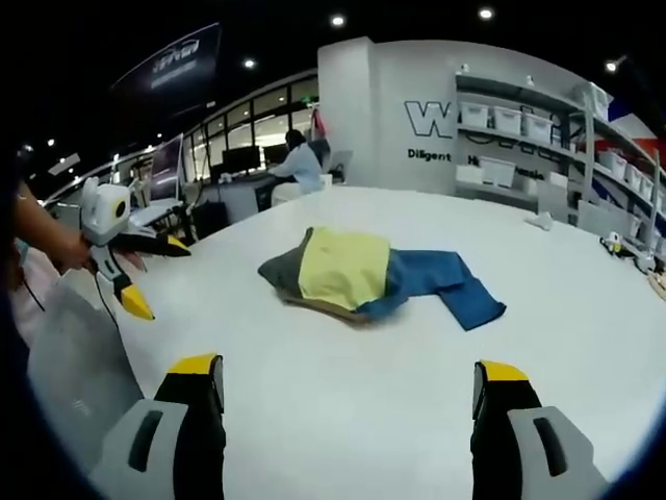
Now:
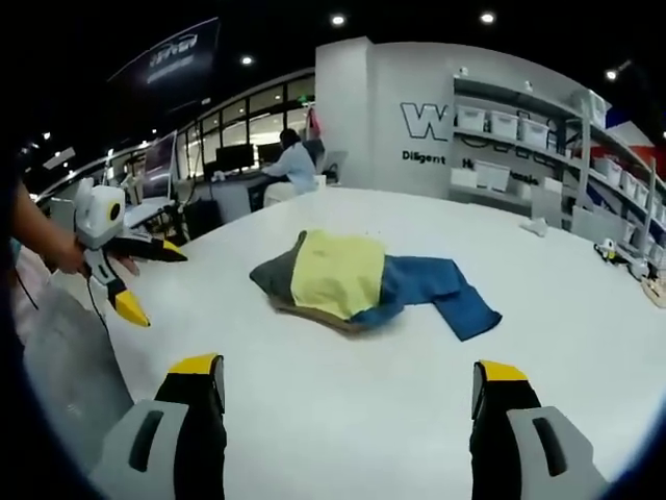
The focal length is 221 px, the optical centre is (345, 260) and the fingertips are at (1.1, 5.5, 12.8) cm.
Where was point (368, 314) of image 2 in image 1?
[373, 305]
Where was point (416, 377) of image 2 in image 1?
[420, 366]
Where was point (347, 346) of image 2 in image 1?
[352, 337]
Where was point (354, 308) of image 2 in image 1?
[359, 300]
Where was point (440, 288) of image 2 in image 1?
[444, 280]
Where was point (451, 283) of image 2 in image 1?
[455, 276]
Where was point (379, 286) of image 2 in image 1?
[384, 279]
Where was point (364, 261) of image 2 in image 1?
[369, 256]
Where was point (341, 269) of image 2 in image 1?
[347, 263]
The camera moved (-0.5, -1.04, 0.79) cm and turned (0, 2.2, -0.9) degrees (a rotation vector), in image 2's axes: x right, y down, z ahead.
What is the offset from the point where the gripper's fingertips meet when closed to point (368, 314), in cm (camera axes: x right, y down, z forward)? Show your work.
Match in image 1: (373, 305)
Lens distortion: small
Without the rotation = (373, 305) rotated by (0, -2.2, 0.9) degrees = (364, 305)
Parallax in y = 305 − 314 = -9 px, too small to triangulate
Estimated depth ≈ 29.1 cm
Right of the camera ≈ 3.1 cm
Down from the camera ≈ 7.3 cm
From the fingertips = (right, down, depth) − fingertips = (3.1, 7.3, 29.1) − (1.1, 5.5, 12.8) = (2.0, 1.8, 16.3) cm
Between the fingers? no
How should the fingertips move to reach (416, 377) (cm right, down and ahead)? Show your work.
Match in image 1: (420, 366)
Lens distortion: too large to triangulate
Estimated depth ≈ 20.9 cm
Right of the camera ≈ 7.9 cm
Down from the camera ≈ 12.8 cm
From the fingertips = (right, down, depth) − fingertips = (7.9, 12.8, 20.9) − (1.1, 5.5, 12.8) = (6.8, 7.3, 8.1) cm
Between the fingers? no
